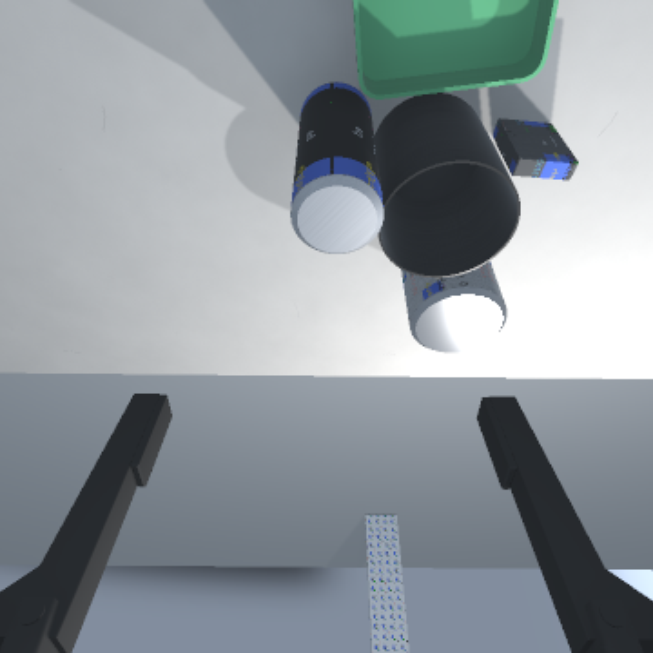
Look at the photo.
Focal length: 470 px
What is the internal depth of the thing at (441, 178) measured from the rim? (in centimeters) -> 9.5
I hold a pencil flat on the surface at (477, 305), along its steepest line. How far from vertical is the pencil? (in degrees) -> 89
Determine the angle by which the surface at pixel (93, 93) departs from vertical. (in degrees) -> 90
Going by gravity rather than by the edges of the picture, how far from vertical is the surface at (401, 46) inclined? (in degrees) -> 90
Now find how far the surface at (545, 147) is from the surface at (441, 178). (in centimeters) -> 8.2
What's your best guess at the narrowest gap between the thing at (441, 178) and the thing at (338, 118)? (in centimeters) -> 0.5
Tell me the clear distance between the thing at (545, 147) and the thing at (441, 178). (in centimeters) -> 0.5
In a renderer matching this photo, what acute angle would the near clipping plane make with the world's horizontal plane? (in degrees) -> 48
